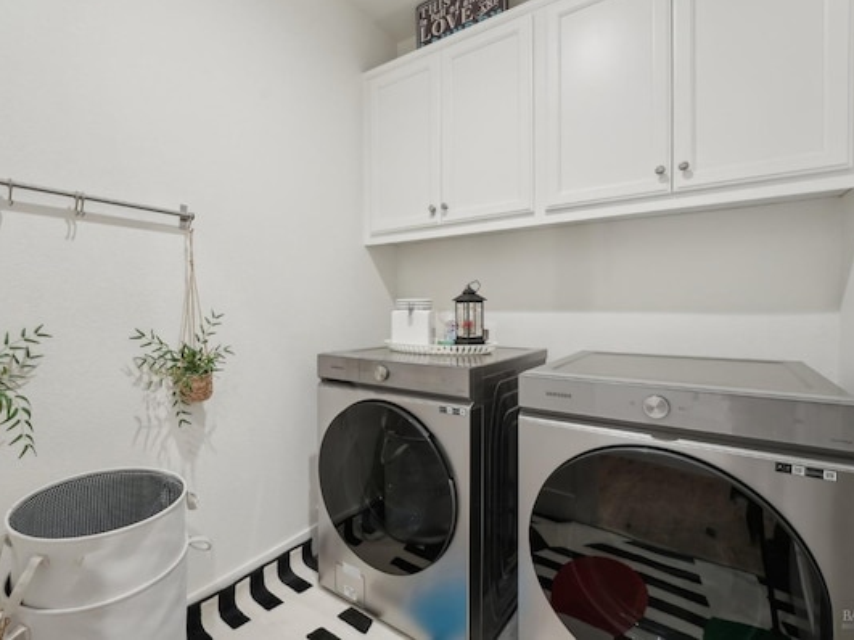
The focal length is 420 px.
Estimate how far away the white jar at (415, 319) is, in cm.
174.7
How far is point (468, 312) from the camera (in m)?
1.701
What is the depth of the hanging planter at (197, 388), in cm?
133.1
